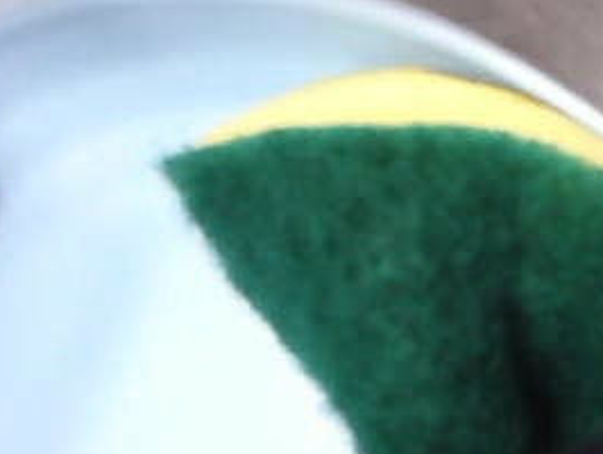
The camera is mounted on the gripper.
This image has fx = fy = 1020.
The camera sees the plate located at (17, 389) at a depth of 22 cm.
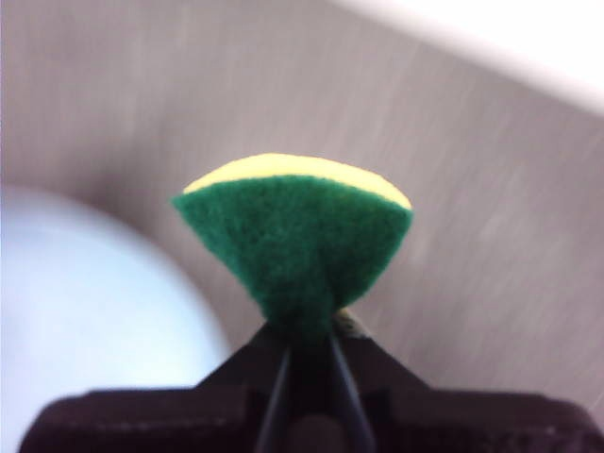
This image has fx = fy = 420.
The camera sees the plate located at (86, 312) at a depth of 32 cm.
